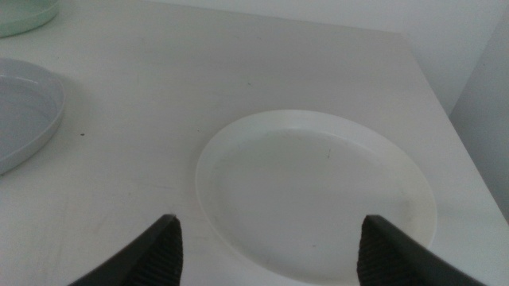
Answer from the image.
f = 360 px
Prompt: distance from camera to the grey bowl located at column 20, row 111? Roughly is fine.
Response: 345 millimetres

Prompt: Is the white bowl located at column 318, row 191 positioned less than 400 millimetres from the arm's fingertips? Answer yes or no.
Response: yes

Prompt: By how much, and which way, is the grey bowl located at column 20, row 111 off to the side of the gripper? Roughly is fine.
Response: left 232 millimetres

